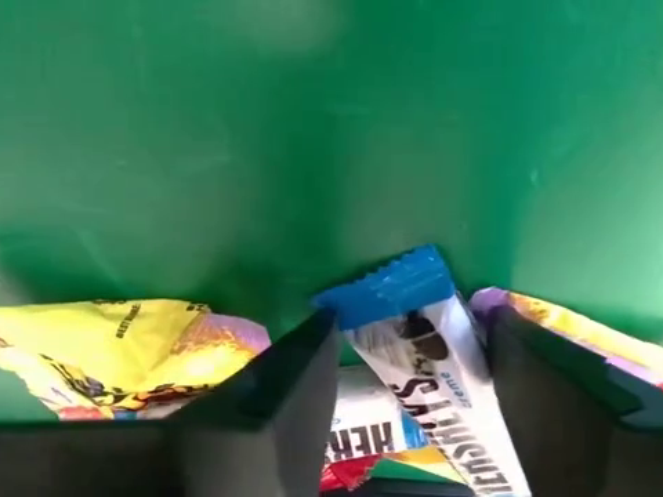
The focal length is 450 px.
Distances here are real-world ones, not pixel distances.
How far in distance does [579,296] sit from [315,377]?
0.07 m

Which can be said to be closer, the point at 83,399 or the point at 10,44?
the point at 10,44

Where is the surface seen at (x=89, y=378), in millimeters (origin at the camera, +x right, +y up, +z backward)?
(-56, -31, -111)

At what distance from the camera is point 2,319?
107mm

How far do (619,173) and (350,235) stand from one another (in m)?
0.05

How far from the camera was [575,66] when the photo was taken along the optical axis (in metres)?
0.07

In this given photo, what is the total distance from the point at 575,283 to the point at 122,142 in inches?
3.80

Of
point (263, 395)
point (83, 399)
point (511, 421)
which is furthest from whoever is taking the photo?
point (83, 399)

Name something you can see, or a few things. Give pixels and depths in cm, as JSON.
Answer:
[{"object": "white-and-blue bar", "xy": [419, 344], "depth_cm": 9.3}]

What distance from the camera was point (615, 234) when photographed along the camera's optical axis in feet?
0.28

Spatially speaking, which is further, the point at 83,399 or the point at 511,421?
the point at 83,399

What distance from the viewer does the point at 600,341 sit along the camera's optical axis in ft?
0.32

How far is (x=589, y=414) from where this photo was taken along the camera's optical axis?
0.06 m

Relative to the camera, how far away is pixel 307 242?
0.09m

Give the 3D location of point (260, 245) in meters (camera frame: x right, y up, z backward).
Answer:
(-0.014, 0.001, -0.096)

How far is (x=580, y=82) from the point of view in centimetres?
6.7

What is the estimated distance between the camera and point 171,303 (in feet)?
0.35

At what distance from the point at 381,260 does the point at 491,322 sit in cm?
2.9
